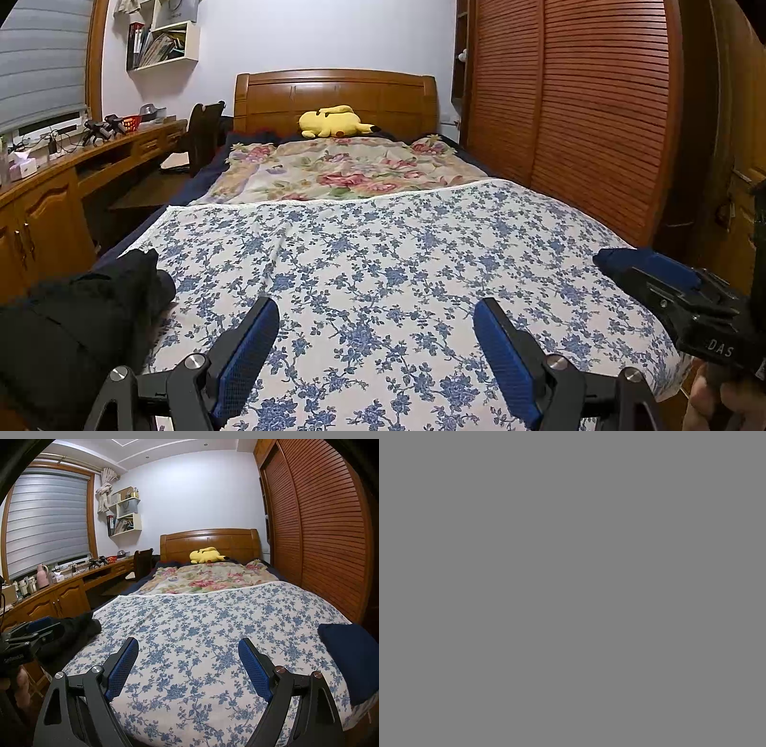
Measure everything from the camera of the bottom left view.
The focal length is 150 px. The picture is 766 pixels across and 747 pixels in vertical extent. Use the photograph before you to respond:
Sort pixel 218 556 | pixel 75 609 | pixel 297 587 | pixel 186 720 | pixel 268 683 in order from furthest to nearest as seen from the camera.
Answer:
pixel 218 556
pixel 75 609
pixel 297 587
pixel 186 720
pixel 268 683

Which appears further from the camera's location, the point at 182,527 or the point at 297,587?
the point at 182,527

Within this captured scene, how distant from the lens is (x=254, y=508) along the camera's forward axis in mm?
1758

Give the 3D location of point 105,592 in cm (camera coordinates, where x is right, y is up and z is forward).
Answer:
(-97.9, 4.4, 160.5)

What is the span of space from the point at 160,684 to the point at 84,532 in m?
2.142

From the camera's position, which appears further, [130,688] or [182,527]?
[182,527]

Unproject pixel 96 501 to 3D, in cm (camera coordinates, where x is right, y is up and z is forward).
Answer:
(-137.2, 144.1, 159.3)

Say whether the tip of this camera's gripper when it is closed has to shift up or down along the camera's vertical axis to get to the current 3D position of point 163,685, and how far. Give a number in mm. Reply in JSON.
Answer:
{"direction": "down", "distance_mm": 205}

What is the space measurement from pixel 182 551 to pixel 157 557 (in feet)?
1.269

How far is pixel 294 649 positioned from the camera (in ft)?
1.237

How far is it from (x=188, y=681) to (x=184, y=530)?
6.878ft

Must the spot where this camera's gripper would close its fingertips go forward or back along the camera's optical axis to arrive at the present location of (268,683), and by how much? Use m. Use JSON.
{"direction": "back", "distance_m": 0.057}

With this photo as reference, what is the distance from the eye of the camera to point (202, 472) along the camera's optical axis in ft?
5.590

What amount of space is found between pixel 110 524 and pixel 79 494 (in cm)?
77.5

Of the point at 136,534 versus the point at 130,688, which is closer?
the point at 130,688

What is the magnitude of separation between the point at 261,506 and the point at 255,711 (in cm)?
240.9

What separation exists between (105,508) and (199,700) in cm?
239.7

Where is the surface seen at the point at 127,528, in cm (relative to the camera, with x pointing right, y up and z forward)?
(-93.8, 106.8, 201.7)

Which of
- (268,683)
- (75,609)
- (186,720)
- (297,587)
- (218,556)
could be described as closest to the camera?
(268,683)

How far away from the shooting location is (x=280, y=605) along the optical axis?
0.674 m

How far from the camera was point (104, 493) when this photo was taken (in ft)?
5.062

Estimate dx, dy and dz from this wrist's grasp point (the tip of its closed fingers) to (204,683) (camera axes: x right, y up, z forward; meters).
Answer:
(0.046, -0.197, 0.216)

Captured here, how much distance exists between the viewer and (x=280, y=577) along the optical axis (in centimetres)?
130.0

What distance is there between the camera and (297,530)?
86.5 centimetres

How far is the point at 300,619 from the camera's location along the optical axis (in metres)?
0.509

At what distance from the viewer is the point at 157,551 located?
2.217 m

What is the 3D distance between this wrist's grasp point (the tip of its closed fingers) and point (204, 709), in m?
0.263
